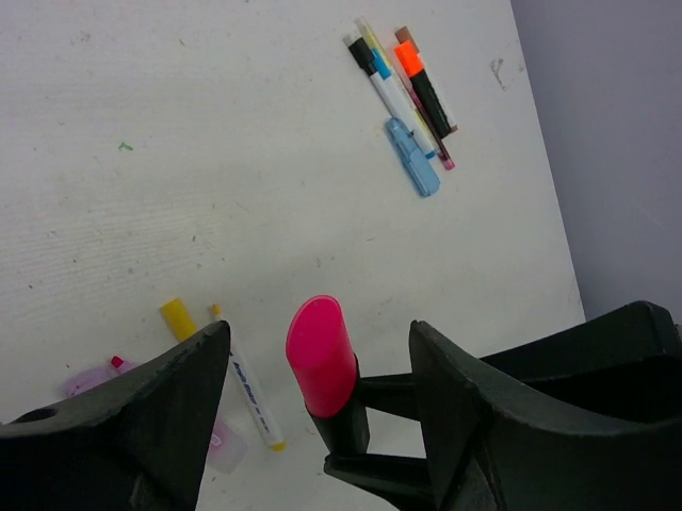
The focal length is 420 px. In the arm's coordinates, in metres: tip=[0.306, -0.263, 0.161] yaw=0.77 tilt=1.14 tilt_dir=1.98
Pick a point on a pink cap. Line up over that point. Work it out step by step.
Pink cap: at (321, 356)
Spot straight below the gripper: (324, 327)
Offset right in the picture ≈ -0.010 m
Offset up in the picture ≈ -0.009 m
Picture right, in the arm's axes = (cos(yaw), sin(yaw)) = (cos(0.77), sin(0.77)) = (0.718, 0.696)
Picture up, in the arm's axes = (-sin(yaw), cos(yaw)) = (-0.696, 0.718)
Move = offset right · picture right + offset up · picture up = -0.010 · (0.718, 0.696) + (-0.009) · (-0.696, 0.718) = (-0.001, -0.013) m
Target = tip + move = (0.306, -0.263) + (-0.001, -0.013) = (0.305, -0.276) m
Length of the move = √((-0.001)² + (-0.013)²) = 0.013 m
Lined up before the move (within 0.02 m)? 0.013 < 0.02, so yes
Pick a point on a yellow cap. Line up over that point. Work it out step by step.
Yellow cap: at (176, 314)
Spot straight below the gripper: (324, 327)
Offset right in the picture ≈ -0.011 m
Offset up in the picture ≈ 0.008 m
Picture right, in the arm's axes = (cos(yaw), sin(yaw)) = (cos(0.77), sin(0.77)) = (0.718, 0.696)
Picture up, in the arm's axes = (-sin(yaw), cos(yaw)) = (-0.696, 0.718)
Move = offset right · picture right + offset up · picture up = -0.011 · (0.718, 0.696) + 0.008 · (-0.696, 0.718) = (-0.013, -0.002) m
Target = tip + move = (0.306, -0.263) + (-0.013, -0.002) = (0.293, -0.265) m
Length of the move = √((-0.013)² + (-0.002)²) = 0.013 m
Lined up before the move (within 0.02 m)? 0.013 < 0.02, so yes
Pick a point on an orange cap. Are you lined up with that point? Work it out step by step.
Orange cap: at (406, 52)
Spot straight below the gripper: (324, 327)
Offset right in the picture ≈ 0.190 m
Offset up in the picture ≈ 0.275 m
Picture right, in the arm's axes = (cos(yaw), sin(yaw)) = (cos(0.77), sin(0.77)) = (0.718, 0.696)
Picture up, in the arm's axes = (-sin(yaw), cos(yaw)) = (-0.696, 0.718)
Move = offset right · picture right + offset up · picture up = 0.190 · (0.718, 0.696) + 0.275 · (-0.696, 0.718) = (-0.055, 0.330) m
Target = tip + move = (0.306, -0.263) + (-0.055, 0.330) = (0.251, 0.067) m
Length of the move = √((-0.055)² + 0.330²) = 0.335 m
Lined up (within 0.02 m)? 0.335 ≥ 0.02, so no
